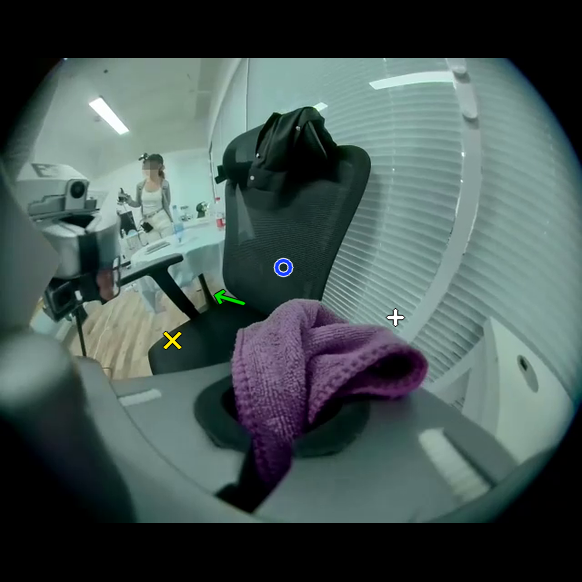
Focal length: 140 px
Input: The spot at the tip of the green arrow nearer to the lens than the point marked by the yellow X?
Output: no
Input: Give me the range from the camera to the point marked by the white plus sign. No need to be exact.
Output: ~0.33m
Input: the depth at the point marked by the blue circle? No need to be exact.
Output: ~0.41m
